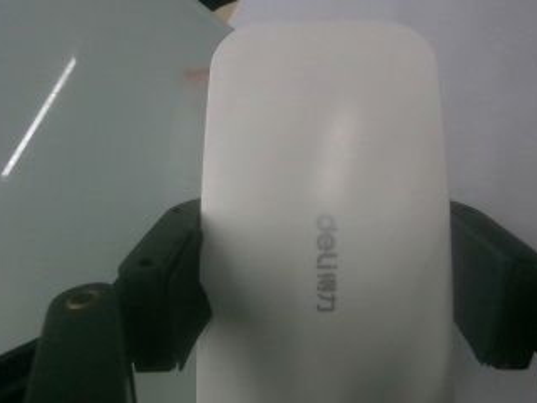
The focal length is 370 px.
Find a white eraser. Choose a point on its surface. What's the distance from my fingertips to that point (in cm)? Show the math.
Where the fingertips would meet: at (314, 225), depth ~ 11.4 cm
White eraser: at (326, 259), depth ~ 7.8 cm
Ahead = object depth - fingertip depth = 7.8 - 11.4 = -3.6 cm
Right of the fingertips ~ 0.0 cm
Down from the fingertips ~ 0.5 cm
Distance = sqrt(ahead**2 + right**2 + down**2) = sqrt((-3.6)**2 + 0.0**2 + 0.5**2) = 3.6 cm
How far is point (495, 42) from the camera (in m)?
0.220
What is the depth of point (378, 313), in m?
0.077
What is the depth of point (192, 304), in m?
0.077
